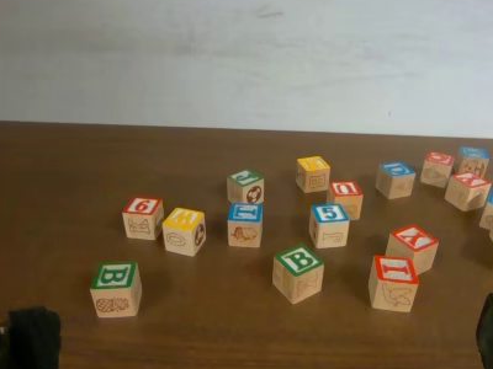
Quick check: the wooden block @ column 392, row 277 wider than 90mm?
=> No
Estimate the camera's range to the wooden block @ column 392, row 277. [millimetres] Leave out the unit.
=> 306
